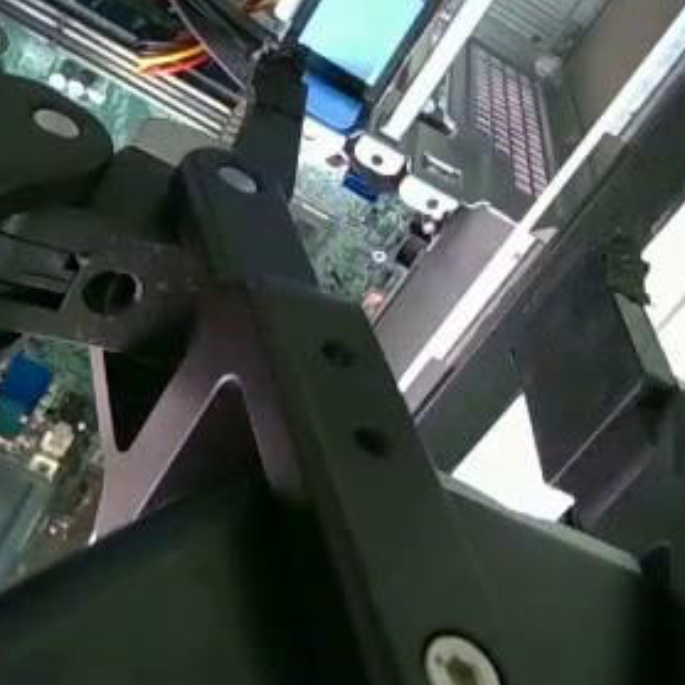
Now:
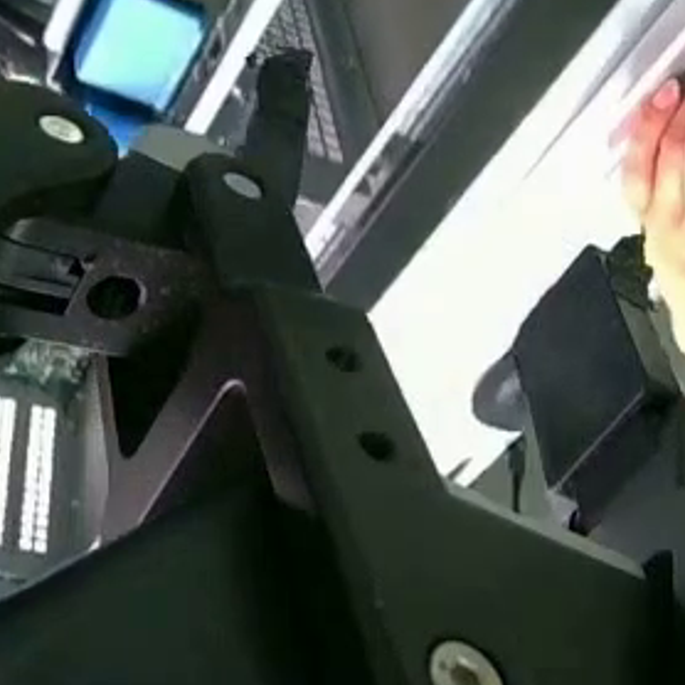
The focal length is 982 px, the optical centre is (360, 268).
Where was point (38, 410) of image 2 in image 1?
hidden
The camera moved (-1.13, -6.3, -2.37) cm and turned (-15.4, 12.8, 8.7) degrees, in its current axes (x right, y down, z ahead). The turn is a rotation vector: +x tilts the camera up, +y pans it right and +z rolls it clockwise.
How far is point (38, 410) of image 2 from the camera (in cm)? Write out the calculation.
Same point in image 1: hidden, so can't triangulate
Estimated depth ≈ 50.0 cm
